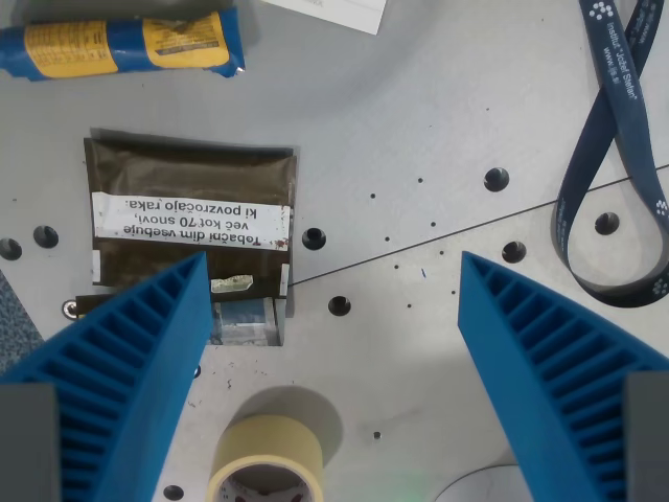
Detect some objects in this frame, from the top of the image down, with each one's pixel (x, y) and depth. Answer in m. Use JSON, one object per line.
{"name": "blue yellow wrapper tube", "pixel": [211, 42], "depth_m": 0.390}
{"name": "dark blue lanyard", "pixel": [618, 110], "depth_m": 0.431}
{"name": "brown tobacco pouch", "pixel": [156, 206], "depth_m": 0.457}
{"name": "white paper card", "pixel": [155, 219], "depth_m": 0.461}
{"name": "beige tape roll", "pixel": [264, 458], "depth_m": 0.492}

